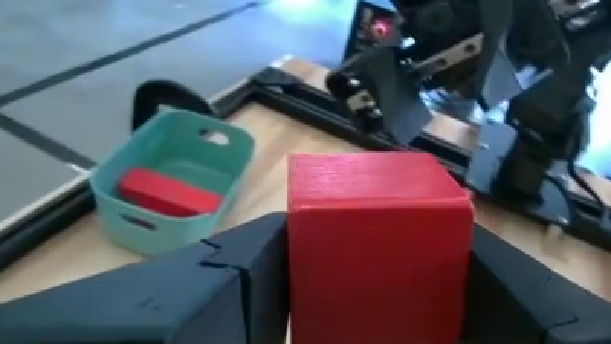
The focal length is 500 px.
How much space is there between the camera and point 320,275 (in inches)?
3.13

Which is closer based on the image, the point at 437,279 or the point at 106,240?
the point at 437,279

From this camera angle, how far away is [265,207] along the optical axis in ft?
1.670

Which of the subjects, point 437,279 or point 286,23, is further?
point 286,23

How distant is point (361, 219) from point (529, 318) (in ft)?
0.085

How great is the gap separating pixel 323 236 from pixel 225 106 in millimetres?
573

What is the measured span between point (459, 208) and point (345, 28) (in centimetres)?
364.9

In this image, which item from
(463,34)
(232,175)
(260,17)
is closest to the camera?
(463,34)

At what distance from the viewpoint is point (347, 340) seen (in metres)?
0.085

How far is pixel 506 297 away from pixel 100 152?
1970mm

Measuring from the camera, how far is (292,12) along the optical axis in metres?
3.603

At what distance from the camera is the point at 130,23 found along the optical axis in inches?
112.91

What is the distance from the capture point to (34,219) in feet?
1.357

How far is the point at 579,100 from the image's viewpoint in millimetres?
507

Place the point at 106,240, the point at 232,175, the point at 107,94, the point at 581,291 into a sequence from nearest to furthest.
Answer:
the point at 581,291
the point at 106,240
the point at 232,175
the point at 107,94

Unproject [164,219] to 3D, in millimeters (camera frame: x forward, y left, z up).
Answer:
(389, 110, -36)

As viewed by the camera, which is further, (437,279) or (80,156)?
(80,156)

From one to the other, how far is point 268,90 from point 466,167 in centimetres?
28.5

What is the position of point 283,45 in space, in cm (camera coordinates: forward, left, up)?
(306.7, 13.8, 79.4)

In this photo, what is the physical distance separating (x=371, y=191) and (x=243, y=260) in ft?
0.073

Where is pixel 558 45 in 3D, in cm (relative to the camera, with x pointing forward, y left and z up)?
(26.9, -14.1, 7.1)

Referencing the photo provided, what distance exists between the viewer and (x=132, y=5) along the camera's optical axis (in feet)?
10.110

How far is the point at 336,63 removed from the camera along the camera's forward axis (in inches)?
118.66
